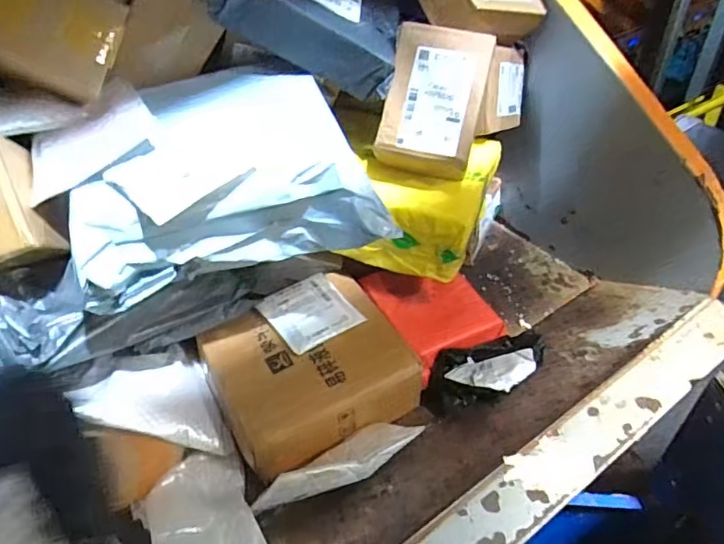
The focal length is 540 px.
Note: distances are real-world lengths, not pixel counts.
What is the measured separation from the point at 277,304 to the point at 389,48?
0.37 metres

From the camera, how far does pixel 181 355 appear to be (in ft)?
2.48

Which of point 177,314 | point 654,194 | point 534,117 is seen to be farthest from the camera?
point 534,117

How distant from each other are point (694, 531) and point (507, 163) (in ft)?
2.12

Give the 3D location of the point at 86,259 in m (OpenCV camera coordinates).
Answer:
(-0.268, -0.012, 0.526)

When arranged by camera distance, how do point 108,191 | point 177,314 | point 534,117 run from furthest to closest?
point 534,117, point 177,314, point 108,191

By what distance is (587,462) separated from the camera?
23.56 inches

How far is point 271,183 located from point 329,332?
9.66 inches

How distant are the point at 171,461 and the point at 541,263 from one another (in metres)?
0.71

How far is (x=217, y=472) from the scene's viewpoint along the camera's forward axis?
67.9 cm

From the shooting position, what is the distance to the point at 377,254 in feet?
2.51

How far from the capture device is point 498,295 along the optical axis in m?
0.94

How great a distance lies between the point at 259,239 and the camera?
1.982ft

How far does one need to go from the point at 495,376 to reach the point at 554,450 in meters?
0.12

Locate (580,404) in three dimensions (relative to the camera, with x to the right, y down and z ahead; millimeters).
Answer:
(260, 158, 648)

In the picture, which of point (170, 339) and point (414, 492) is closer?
point (414, 492)

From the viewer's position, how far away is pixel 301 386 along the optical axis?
0.68 meters

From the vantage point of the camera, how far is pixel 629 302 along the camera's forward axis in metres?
0.84

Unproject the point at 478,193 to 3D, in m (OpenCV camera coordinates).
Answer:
(0.159, -0.107, 0.739)

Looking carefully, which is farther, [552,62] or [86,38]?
[552,62]

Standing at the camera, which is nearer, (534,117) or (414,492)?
(414,492)

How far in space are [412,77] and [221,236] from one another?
1.026ft

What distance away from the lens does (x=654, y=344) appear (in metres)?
0.71
